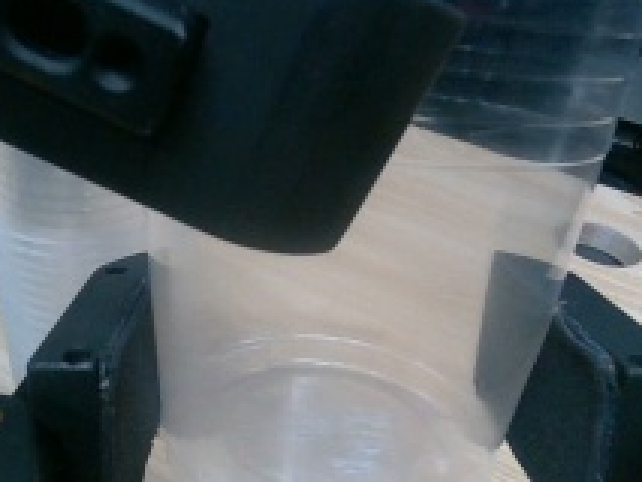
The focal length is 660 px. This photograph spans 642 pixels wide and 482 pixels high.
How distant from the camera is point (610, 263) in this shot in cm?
42.9

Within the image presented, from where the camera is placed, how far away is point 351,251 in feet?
0.234

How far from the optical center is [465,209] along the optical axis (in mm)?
70

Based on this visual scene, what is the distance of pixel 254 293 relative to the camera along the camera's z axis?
7.6 cm

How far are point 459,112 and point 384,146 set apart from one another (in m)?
0.022

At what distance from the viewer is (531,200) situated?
0.072 metres

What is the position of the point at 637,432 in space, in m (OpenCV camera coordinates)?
(0.036, 0.022, 0.078)

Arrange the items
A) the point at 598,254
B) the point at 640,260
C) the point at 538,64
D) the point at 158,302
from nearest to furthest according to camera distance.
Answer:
the point at 538,64 → the point at 158,302 → the point at 640,260 → the point at 598,254

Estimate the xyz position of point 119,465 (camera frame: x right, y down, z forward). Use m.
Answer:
(-0.024, 0.027, 0.074)

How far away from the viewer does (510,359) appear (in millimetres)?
84

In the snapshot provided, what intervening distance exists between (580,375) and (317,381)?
32 mm

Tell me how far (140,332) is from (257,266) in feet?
0.068

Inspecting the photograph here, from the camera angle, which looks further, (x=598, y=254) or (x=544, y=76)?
(x=598, y=254)

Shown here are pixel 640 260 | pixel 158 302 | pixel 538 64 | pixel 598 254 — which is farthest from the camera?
pixel 598 254

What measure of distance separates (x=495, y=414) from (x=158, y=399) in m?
0.046

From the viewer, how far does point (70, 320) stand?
0.080m

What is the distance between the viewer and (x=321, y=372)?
0.258 feet

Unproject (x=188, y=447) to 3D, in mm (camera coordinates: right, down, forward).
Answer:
(-19, 29, 89)

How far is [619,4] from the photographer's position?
65 mm

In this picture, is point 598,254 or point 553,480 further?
point 598,254

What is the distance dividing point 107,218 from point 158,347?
0.399ft
